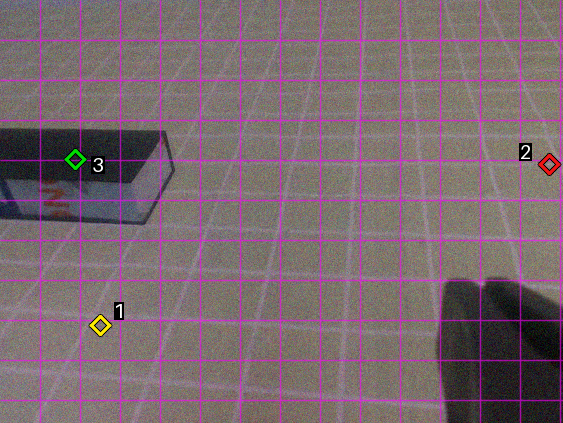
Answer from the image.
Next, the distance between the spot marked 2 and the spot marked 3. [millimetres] 333 millimetres
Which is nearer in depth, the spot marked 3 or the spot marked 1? the spot marked 1
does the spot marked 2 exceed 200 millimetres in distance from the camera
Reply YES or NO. YES
